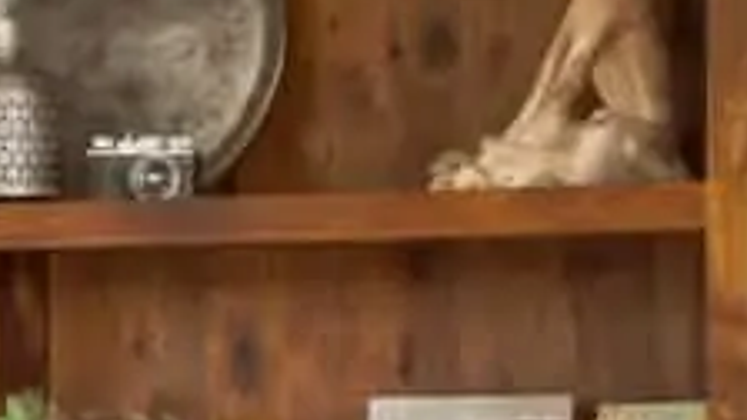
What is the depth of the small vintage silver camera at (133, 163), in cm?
450.0
